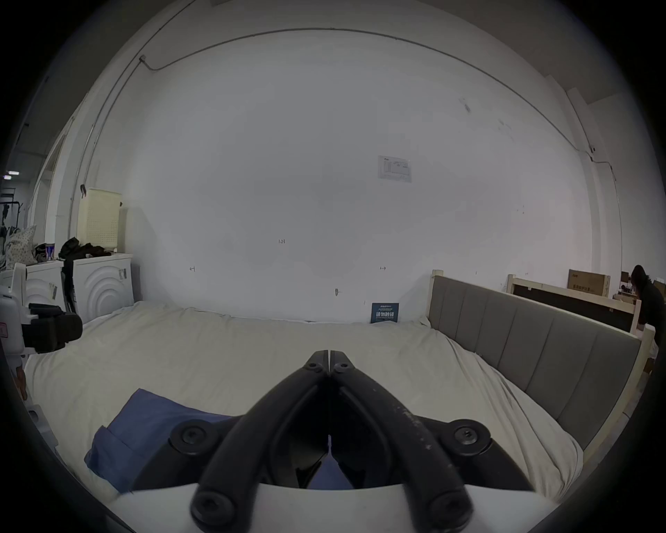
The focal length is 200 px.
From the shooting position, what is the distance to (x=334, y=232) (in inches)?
44.93

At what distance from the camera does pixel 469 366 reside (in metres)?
0.553

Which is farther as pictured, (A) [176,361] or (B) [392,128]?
(B) [392,128]

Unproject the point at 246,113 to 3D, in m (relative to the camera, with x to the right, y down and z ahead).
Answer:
(-0.615, -1.089, 1.031)

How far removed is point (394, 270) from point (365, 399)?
117.0 centimetres

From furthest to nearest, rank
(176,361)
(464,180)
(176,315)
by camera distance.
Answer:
(464,180) → (176,315) → (176,361)

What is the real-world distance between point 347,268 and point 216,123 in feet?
4.687

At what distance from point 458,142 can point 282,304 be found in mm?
1723

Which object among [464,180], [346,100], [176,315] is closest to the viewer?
[176,315]

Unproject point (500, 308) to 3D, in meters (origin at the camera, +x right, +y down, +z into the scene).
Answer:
(0.606, 0.150, 0.534)

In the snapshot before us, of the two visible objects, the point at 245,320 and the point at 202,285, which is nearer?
the point at 245,320

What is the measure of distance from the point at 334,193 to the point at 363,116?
0.616 m

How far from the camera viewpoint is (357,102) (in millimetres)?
1058

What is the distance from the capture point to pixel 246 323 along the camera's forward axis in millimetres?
985

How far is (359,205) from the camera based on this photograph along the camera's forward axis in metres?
1.132

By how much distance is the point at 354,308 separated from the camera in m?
1.184

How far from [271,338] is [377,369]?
0.498 metres

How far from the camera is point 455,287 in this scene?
0.861 metres

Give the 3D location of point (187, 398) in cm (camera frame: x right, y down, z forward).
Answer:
(-41.0, 36.8, 36.9)

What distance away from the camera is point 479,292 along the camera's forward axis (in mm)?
677

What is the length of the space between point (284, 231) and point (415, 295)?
0.905 meters

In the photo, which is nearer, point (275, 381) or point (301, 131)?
point (275, 381)

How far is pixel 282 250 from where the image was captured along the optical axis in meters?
1.138
